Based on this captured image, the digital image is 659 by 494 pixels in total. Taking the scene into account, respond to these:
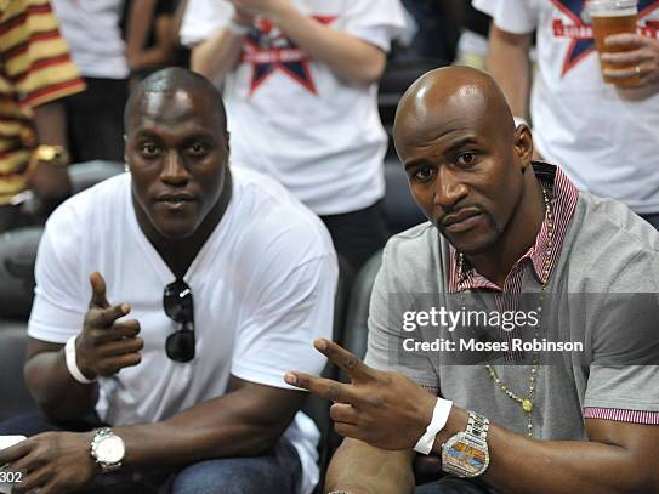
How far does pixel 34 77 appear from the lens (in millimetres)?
3244

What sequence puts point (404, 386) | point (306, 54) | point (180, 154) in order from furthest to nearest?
point (306, 54)
point (180, 154)
point (404, 386)

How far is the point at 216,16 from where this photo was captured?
3246mm

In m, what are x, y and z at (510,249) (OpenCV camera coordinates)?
(0.35, 0.00, 2.18)

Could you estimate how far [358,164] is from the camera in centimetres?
321

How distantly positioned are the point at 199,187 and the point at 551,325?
0.86 meters

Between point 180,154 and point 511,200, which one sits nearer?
point 511,200

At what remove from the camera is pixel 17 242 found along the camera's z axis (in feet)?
9.97

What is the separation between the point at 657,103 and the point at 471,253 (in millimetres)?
828

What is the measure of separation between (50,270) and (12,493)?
1.89 ft

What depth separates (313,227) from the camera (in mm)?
2625

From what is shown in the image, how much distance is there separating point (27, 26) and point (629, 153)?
1.71 metres

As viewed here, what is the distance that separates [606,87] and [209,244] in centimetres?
102

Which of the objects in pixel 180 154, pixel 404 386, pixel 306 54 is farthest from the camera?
pixel 306 54

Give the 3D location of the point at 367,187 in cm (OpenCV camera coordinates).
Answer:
(11, -17, 322)

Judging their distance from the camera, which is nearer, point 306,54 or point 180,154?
point 180,154

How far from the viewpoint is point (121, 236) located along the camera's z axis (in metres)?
2.66

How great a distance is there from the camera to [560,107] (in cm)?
281

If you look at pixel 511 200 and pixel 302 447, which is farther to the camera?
pixel 302 447

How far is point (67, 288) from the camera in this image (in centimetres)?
268

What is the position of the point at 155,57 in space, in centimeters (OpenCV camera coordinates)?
(-81, -88, 527)

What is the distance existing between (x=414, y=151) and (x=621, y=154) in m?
0.85

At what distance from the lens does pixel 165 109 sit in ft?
8.35
